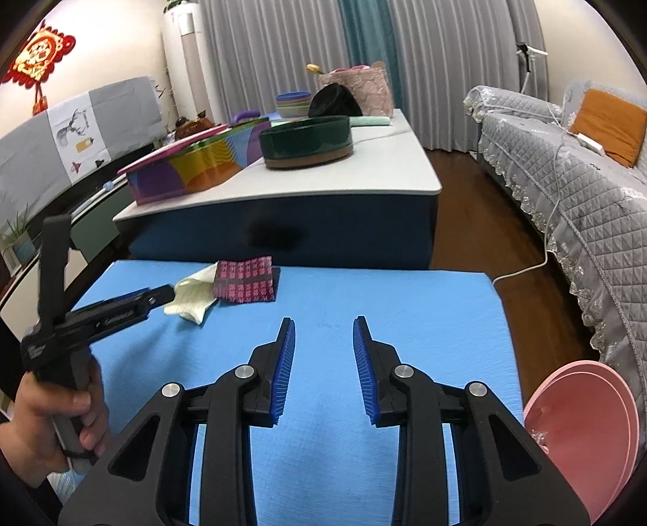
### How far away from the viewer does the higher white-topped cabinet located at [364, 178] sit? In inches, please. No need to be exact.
~10 in

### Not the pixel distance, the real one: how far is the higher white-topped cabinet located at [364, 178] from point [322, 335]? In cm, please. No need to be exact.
~17 cm

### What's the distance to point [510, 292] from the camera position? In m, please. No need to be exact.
~0.58 m

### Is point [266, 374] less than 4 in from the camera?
Yes

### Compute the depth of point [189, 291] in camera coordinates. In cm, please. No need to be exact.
~26 cm

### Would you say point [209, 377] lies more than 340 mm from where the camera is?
No

